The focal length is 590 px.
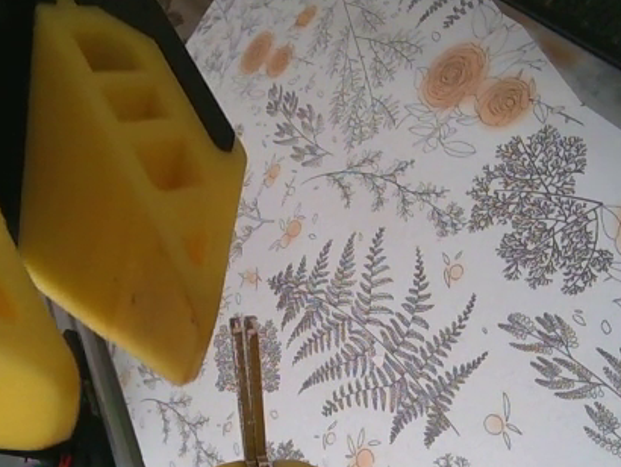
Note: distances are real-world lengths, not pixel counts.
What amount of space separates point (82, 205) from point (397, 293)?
9.03 inches

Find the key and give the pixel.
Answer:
(250,390)

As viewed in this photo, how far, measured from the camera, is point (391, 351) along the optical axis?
0.972 feet

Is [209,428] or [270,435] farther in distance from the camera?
[209,428]

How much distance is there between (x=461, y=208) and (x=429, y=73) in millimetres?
95

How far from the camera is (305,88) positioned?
43.5 centimetres

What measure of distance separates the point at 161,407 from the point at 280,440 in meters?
0.127

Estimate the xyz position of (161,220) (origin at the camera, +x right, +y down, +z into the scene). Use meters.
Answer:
(-0.021, -0.002, 0.083)

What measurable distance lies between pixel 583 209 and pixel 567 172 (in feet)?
0.068

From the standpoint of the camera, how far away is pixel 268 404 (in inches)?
13.34

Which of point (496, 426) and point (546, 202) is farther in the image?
point (546, 202)

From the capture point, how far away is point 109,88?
92 millimetres

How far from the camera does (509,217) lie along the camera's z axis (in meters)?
0.280

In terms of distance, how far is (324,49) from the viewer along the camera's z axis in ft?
1.433

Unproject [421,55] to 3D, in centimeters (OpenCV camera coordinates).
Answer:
(6.5, -10.5, 36.3)

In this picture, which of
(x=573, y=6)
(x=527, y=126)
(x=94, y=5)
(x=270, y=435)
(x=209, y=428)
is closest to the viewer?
(x=94, y=5)

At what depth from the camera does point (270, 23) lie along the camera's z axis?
506 millimetres

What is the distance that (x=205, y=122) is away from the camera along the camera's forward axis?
10.1 cm
